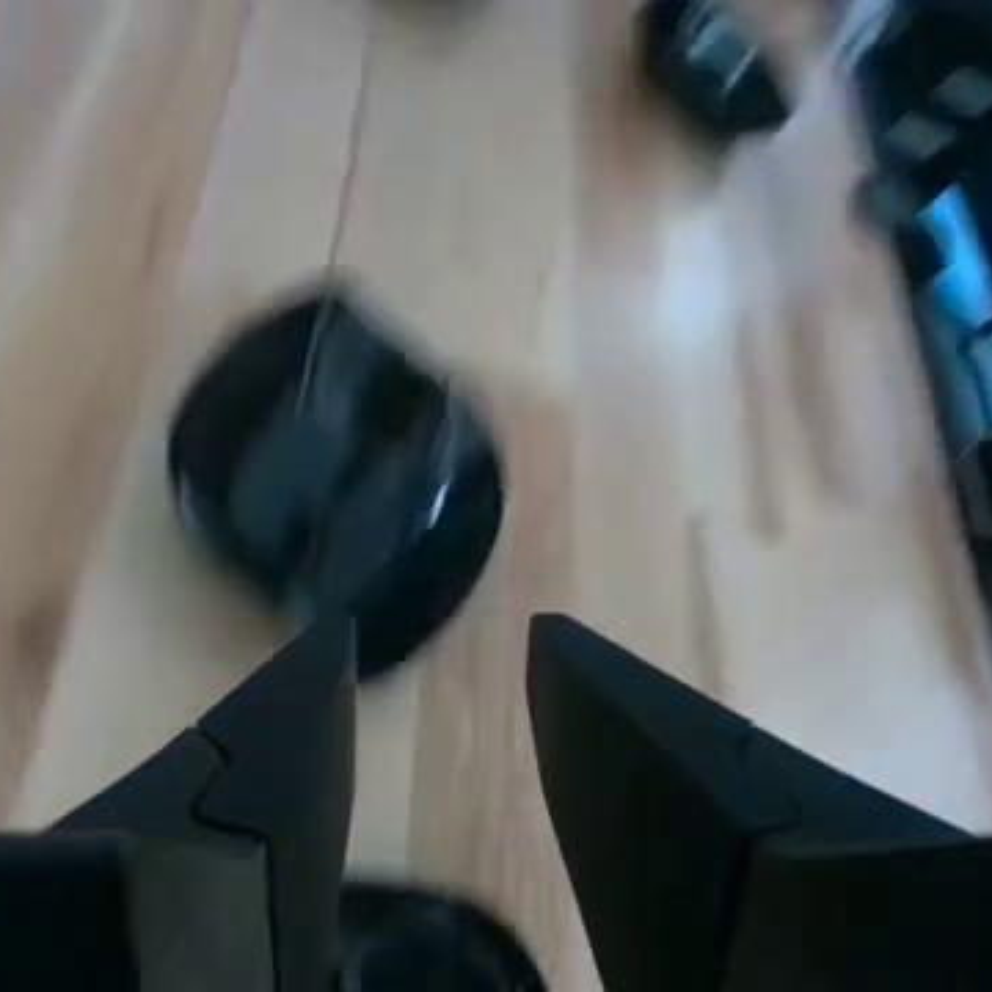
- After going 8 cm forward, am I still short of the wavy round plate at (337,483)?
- yep
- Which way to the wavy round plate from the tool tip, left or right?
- left
